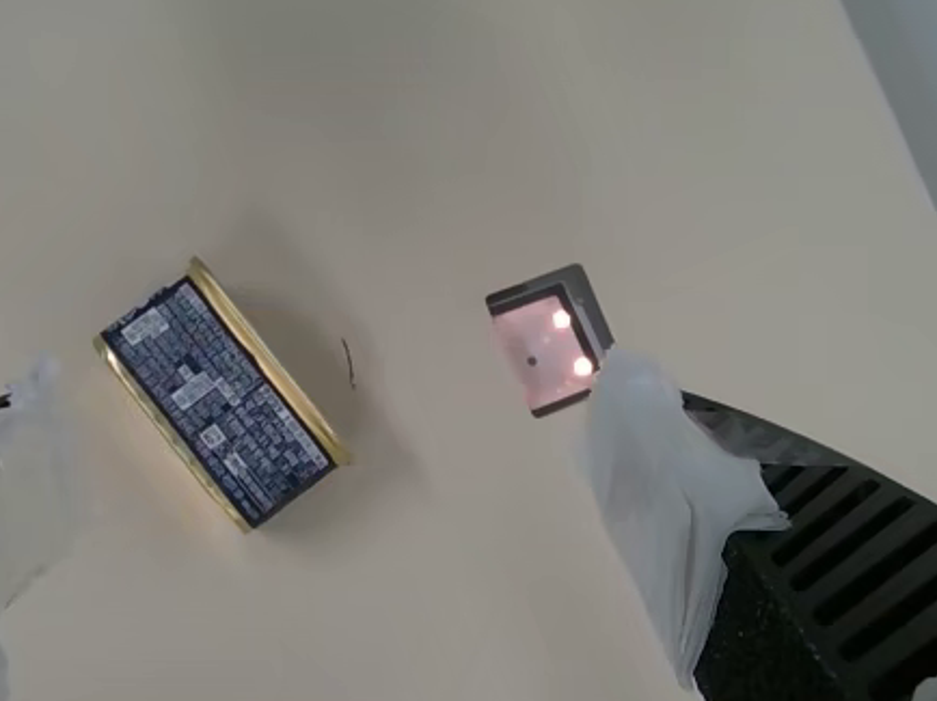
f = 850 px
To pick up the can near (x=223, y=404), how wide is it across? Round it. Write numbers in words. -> Five centimetres.
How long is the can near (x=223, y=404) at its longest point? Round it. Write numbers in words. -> Nine centimetres.
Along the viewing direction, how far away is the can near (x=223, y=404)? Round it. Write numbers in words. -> Thirty-two centimetres.
